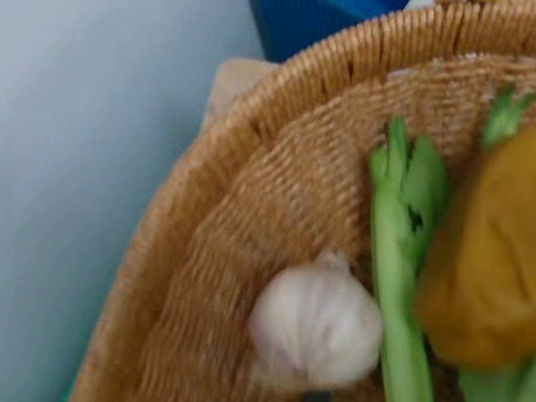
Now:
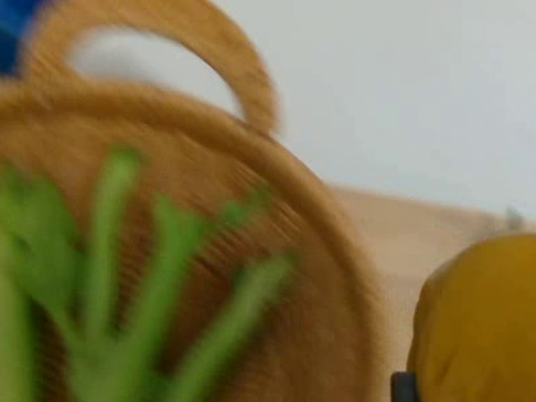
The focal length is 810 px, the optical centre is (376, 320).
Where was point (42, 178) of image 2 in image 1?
[430, 138]
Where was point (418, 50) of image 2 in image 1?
out of view
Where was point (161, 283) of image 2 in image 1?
out of view
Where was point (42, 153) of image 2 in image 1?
[434, 108]
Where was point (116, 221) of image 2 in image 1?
hidden
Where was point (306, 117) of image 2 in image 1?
out of view
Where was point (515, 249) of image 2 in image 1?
out of view
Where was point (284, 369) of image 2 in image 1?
out of view
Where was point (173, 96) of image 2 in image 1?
out of view
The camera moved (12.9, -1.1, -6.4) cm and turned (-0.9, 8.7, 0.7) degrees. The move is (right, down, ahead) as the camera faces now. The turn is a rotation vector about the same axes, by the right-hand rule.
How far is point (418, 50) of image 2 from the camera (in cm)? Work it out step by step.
Match in image 1: out of view, so can't triangulate
Estimated depth ≈ 47.0 cm
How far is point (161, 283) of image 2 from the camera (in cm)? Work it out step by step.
Match in image 1: out of view, so can't triangulate
Estimated depth ≈ 36.5 cm
